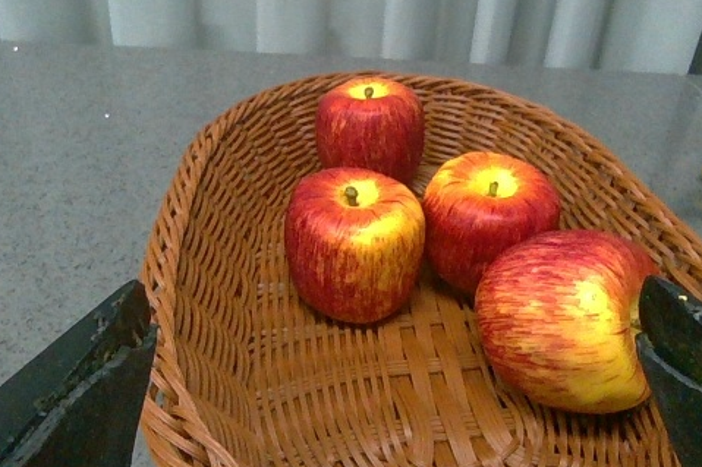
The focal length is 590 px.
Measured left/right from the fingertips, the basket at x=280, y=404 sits 0.030 m to the left.
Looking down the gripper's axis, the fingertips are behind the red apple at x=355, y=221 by 0.138 m.
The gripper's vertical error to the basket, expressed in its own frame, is 0.142 m down.
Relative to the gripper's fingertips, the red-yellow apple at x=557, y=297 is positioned 0.076 m to the right, 0.082 m down and 0.085 m forward.
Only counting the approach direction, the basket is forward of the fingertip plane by 0.086 m.
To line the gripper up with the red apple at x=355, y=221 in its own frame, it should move 0.003 m to the right and 0.085 m down.
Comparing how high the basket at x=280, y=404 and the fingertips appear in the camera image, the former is lower.
